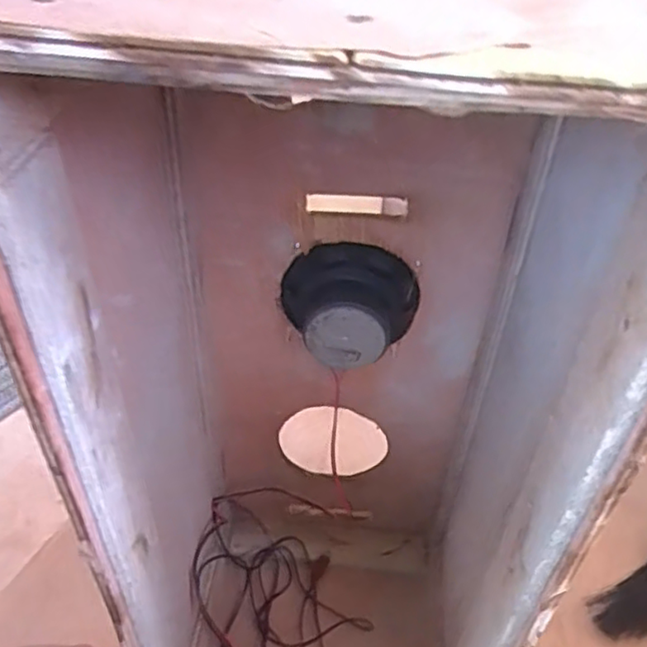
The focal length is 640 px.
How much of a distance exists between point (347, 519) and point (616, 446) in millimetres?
529

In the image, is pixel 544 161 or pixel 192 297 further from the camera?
pixel 192 297

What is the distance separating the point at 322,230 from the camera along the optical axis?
50.8 cm

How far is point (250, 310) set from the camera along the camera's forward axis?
55.7cm

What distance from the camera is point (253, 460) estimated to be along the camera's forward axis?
0.678 meters

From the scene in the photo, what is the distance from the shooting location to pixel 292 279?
54.0 cm

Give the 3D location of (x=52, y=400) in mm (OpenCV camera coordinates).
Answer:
(-122, 35, 287)

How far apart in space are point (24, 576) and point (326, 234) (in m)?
0.549

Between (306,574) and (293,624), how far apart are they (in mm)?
57

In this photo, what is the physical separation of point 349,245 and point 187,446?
0.220m

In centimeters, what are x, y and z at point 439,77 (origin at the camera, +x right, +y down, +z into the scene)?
(3.0, -6.4, 17.0)

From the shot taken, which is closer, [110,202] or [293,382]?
[110,202]

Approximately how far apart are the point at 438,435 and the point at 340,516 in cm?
17.9

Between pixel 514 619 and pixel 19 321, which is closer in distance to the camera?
pixel 19 321

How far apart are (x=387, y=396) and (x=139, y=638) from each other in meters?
0.297

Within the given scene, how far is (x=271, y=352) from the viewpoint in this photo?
0.584 m

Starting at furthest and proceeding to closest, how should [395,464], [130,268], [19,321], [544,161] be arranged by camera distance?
[395,464], [544,161], [130,268], [19,321]

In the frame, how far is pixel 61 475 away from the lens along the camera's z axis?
31.2 centimetres

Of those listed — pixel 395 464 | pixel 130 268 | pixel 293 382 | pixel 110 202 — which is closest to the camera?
pixel 110 202

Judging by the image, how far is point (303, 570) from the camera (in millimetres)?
718

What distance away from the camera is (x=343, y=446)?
3.064 feet

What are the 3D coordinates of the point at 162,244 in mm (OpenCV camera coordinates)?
(-106, -52, 427)

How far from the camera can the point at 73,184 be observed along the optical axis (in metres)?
0.287
